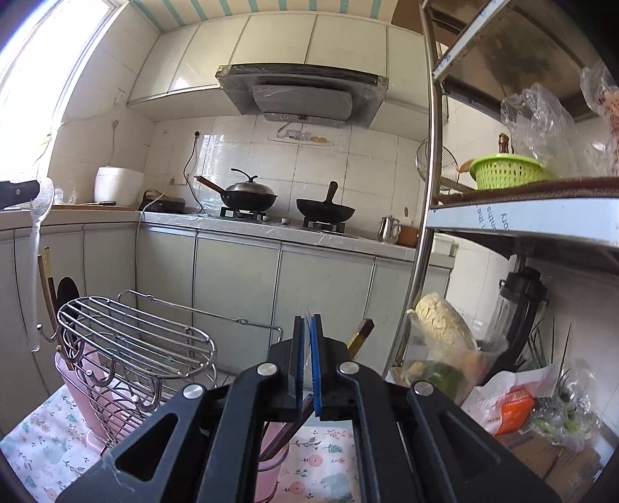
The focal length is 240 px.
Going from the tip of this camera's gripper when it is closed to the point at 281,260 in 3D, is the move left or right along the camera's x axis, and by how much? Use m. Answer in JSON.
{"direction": "left", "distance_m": 0.112}

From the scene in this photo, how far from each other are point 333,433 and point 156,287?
1.07 meters

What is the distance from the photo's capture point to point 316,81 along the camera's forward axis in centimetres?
96.7

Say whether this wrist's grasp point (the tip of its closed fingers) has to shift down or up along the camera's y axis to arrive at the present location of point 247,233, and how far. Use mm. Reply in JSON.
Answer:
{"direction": "up", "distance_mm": 158}

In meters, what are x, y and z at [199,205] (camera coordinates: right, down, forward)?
(-0.753, -0.397, 1.493)

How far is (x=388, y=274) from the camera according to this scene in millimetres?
961

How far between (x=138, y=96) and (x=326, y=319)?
6.069 ft

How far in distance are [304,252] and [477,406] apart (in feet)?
2.65

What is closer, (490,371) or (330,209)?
(490,371)

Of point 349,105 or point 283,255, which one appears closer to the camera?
point 283,255

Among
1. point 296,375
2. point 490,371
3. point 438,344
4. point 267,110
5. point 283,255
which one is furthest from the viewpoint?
point 267,110

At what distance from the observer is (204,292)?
1.01m

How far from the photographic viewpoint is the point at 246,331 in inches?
40.47

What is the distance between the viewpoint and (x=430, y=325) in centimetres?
43.6

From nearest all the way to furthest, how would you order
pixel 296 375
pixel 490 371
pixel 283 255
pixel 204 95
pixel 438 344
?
pixel 296 375 < pixel 490 371 < pixel 438 344 < pixel 283 255 < pixel 204 95

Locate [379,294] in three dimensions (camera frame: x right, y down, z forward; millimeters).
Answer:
(301, 133, 975)

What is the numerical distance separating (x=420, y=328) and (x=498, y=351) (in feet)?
0.59

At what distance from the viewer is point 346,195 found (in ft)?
4.79

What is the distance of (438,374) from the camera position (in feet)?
1.23

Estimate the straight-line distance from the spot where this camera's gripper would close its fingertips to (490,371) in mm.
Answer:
435

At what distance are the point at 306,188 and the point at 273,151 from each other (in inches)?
13.38

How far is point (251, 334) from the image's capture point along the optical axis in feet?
3.38

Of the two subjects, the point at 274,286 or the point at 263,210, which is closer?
the point at 274,286

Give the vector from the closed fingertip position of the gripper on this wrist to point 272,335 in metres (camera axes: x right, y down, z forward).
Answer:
(-0.159, 0.287, 0.896)

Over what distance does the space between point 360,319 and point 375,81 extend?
1.12 metres

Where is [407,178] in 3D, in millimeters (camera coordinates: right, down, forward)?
(663, -564, 1422)

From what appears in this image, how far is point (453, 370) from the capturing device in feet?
1.21
